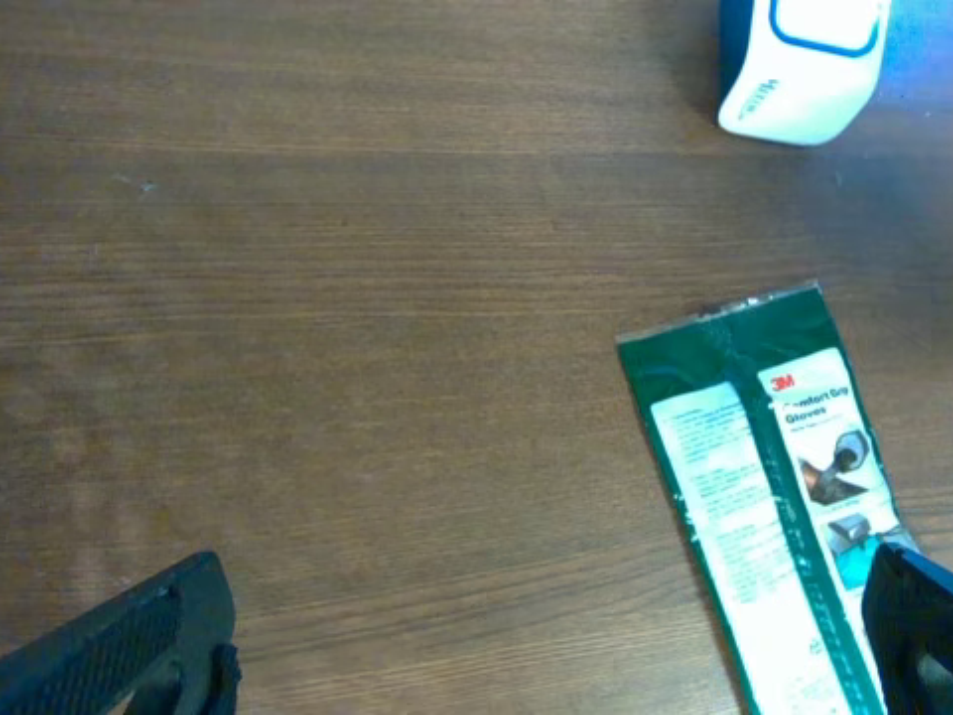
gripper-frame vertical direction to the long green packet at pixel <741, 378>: down
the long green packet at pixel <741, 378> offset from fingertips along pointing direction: 26.6 cm
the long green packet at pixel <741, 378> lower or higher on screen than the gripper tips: higher
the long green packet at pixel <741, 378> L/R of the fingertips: right
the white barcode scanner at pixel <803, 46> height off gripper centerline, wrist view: 7.2 cm up
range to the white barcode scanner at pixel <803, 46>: 38.3 cm
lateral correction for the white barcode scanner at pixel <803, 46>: right
